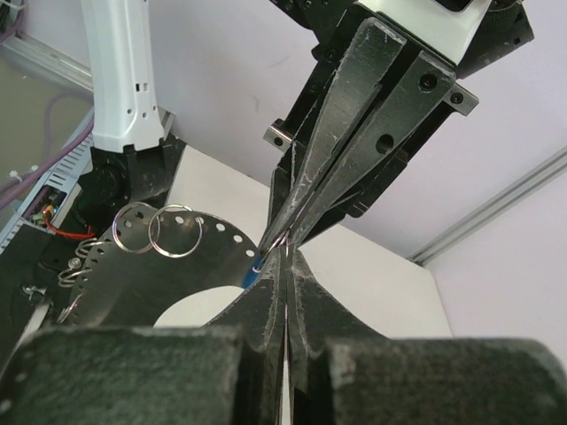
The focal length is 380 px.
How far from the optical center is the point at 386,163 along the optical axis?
0.680ft

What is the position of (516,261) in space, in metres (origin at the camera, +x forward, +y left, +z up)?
(0.820, -0.508, -0.108)

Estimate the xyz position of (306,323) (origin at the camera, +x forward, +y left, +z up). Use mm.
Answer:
(79, -5, -23)

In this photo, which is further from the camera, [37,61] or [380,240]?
[380,240]

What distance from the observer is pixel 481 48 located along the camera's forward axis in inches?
8.99

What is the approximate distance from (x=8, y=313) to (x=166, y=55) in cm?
48.4

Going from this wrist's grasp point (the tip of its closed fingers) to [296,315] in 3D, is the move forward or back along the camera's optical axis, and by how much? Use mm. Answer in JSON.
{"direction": "back", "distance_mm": 65}

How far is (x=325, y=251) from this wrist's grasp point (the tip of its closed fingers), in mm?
643

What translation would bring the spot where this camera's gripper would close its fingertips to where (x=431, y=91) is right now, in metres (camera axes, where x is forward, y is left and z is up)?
(0.021, -0.065, 0.071)

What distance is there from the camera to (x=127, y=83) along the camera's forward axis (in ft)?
1.285

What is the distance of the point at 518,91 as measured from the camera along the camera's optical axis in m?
0.720

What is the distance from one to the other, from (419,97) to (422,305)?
0.797 metres

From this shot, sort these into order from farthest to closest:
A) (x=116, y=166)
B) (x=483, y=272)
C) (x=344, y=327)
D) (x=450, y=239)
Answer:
1. (x=450, y=239)
2. (x=483, y=272)
3. (x=116, y=166)
4. (x=344, y=327)

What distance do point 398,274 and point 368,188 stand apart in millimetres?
731

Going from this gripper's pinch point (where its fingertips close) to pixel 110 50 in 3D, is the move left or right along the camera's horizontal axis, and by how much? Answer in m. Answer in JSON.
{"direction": "left", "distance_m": 0.171}

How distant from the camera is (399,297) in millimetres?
837

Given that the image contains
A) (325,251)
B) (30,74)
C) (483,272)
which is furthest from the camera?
(483,272)

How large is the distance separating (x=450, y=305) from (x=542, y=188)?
0.339m

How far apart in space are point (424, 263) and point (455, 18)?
3.076 ft

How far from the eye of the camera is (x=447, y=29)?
0.168 metres

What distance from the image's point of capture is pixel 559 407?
0.030 metres

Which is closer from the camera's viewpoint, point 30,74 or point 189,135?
point 30,74

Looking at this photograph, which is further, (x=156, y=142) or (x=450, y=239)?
(x=450, y=239)

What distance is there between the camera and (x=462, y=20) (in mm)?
167

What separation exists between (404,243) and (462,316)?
23.2 cm

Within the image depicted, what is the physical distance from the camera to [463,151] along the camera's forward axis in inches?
32.17

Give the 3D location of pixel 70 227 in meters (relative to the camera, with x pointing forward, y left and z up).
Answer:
(0.480, 0.266, -0.020)
